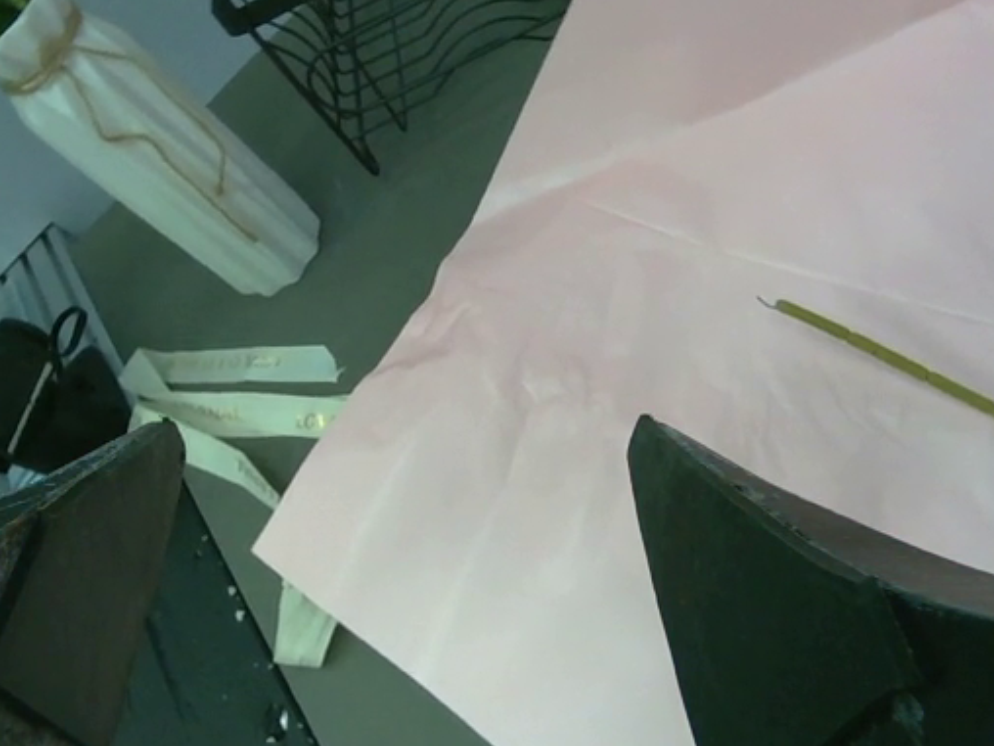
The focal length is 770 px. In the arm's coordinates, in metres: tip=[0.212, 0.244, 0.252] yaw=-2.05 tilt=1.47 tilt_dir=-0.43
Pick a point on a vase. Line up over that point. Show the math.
Vase: pixel (87, 91)
Going straight down, the gripper lands at: (669, 651)
Error right in the image ≈ -0.218 m
Error up in the image ≈ 0.270 m
Image right, in the arm's axes = (cos(yaw), sin(yaw)) = (cos(-2.05), sin(-2.05)) = (-0.461, -0.887)
Image up, in the arm's axes = (-sin(yaw), cos(yaw)) = (0.887, -0.461)
Move = error right * image right + error up * image up = -0.218 * (-0.461, -0.887) + 0.270 * (0.887, -0.461) = (0.340, 0.069) m
Goal = tip + move = (0.212, 0.244) + (0.340, 0.069) = (0.552, 0.313) m
Length of the move = sqrt(0.340^2 + 0.069^2) = 0.347 m
Already lined up (within 0.02 m)? 0.347 >= 0.02, so no
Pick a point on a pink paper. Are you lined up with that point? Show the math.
Pink paper: pixel (791, 96)
Going straight down, the gripper lands at: (669, 651)
Error right in the image ≈ 0.120 m
Error up in the image ≈ 0.275 m
Image right, in the arm's axes = (cos(yaw), sin(yaw)) = (cos(-2.05), sin(-2.05)) = (-0.461, -0.887)
Image up, in the arm's axes = (-sin(yaw), cos(yaw)) = (0.887, -0.461)
Move = error right * image right + error up * image up = 0.120 * (-0.461, -0.887) + 0.275 * (0.887, -0.461) = (0.189, -0.233) m
Goal = tip + move = (0.212, 0.244) + (0.189, -0.233) = (0.401, 0.011) m
Length of the move = sqrt(0.189^2 + (-0.233)^2) = 0.300 m
Lined up (within 0.02 m)? 0.300 >= 0.02, so no
